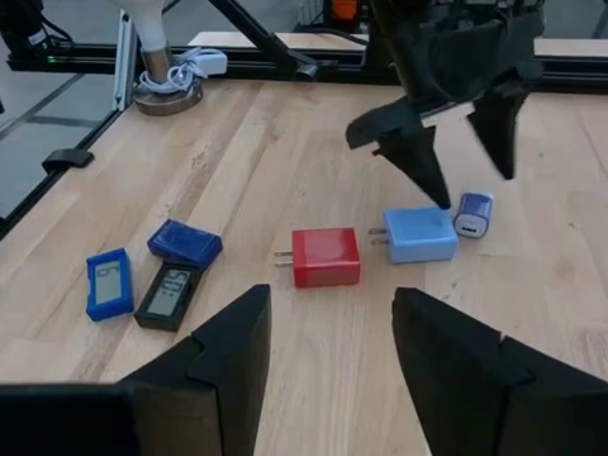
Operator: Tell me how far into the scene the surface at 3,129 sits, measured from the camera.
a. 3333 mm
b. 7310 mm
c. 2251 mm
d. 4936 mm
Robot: c. 2251 mm
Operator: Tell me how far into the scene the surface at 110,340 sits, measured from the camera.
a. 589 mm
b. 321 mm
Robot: b. 321 mm
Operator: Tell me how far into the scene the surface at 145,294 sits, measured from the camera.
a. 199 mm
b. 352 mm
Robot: b. 352 mm
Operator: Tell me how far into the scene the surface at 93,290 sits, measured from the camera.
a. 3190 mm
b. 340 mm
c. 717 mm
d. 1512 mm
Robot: b. 340 mm
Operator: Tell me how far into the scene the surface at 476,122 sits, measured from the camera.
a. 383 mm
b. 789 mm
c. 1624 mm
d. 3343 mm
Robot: a. 383 mm
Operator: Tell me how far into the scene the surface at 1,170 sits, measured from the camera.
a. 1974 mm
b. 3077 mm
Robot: a. 1974 mm
